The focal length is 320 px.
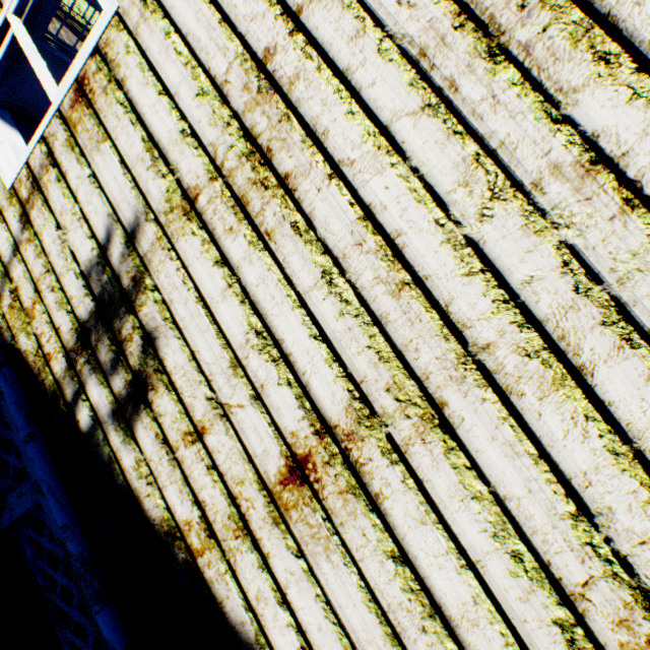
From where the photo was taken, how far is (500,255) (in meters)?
1.27

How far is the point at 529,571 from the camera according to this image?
128cm

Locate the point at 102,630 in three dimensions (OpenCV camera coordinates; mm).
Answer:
(-1492, 2043, 2176)

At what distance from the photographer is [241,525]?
1822mm

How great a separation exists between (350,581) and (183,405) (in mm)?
1291

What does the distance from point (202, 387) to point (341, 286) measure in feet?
3.34

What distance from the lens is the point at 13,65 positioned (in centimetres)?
270

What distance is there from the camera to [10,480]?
2887 mm

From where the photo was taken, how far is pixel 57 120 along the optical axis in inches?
89.3

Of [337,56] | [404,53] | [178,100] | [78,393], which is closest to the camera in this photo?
[404,53]

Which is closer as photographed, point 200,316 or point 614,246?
point 614,246

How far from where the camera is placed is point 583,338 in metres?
1.18

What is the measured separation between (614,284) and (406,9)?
137 centimetres

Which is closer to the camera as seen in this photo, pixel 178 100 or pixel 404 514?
pixel 404 514

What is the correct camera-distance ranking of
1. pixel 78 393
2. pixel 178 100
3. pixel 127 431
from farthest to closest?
pixel 78 393
pixel 127 431
pixel 178 100

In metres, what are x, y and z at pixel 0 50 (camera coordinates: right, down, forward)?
(-2.55, -2.16, 2.55)

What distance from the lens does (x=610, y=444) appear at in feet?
3.82

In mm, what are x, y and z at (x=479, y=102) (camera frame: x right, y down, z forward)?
(606, -872, 1271)

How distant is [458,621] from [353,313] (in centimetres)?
140

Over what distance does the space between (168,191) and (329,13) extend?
1215 mm

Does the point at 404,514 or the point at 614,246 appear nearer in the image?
the point at 614,246

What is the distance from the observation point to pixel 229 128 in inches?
67.9

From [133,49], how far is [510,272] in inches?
97.5
